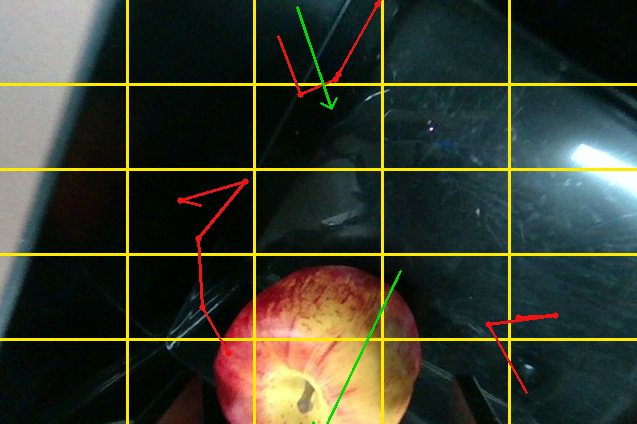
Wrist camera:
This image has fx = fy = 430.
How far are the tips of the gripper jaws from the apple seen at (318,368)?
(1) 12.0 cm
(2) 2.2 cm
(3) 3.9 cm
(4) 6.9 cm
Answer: (3)
